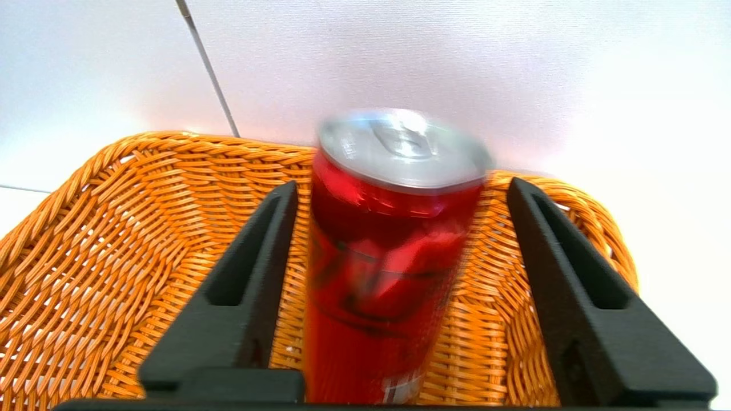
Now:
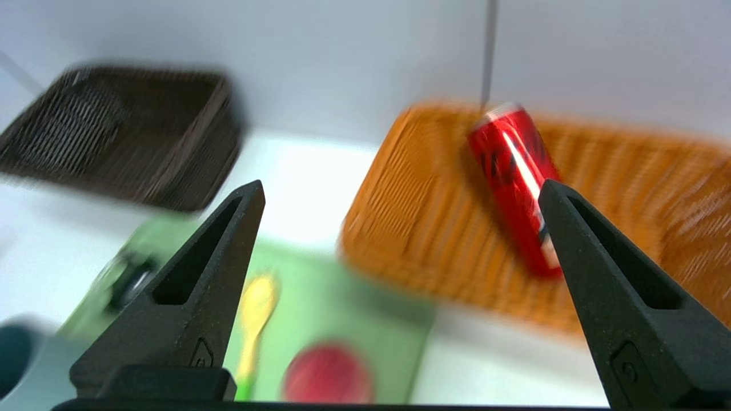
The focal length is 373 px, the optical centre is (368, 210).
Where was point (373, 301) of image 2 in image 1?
out of view
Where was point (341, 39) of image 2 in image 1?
out of view
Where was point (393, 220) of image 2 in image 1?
[75, 339]
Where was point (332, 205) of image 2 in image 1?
hidden
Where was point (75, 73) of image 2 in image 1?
out of view
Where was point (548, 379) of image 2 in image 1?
out of view
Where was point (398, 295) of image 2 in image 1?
out of view
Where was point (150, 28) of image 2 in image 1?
out of view
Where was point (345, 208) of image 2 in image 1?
hidden
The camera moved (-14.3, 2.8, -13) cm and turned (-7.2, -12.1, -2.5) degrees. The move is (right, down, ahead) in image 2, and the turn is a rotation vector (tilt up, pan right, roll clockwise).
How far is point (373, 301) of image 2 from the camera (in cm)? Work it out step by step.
Same point in image 1: out of view, so can't triangulate
Depth ≈ 37.0 cm
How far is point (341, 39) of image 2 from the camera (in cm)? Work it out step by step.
Same point in image 1: out of view, so can't triangulate
Depth ≈ 36.8 cm
